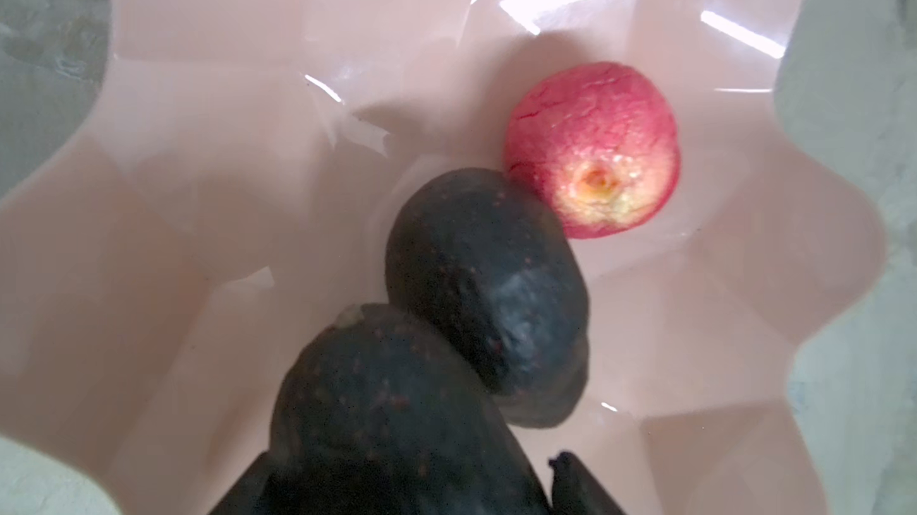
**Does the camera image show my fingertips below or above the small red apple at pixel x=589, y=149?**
below

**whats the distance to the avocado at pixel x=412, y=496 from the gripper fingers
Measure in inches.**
1.1 in

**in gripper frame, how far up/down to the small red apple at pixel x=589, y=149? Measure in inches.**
2.0 in up

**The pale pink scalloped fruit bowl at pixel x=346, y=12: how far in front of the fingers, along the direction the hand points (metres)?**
0.090 m

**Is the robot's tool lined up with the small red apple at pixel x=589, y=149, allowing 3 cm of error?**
no

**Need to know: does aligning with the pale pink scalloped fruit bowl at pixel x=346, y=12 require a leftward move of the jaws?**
yes

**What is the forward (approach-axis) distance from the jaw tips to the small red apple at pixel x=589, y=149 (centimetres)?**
6.7 cm

